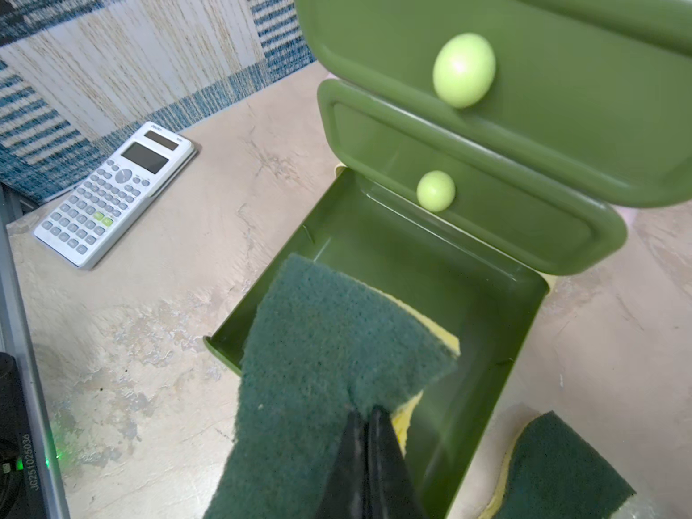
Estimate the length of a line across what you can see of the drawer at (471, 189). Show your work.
Real size: about 19.6 cm
Edge pixels: (323, 120), (608, 254)
Size in the image = sqrt((608 - 323)^2 + (254 - 120)^2) = 315 px
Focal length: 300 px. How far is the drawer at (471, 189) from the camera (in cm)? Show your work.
Depth = focal length * real size / size in the image = 300 * 19.6 / 315 = 18.7 cm
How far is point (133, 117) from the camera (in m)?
0.40
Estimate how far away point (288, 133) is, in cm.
37.6
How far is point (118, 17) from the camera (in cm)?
32.8
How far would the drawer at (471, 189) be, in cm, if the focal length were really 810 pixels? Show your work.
Depth = focal length * real size / size in the image = 810 * 19.6 / 315 = 50.4 cm
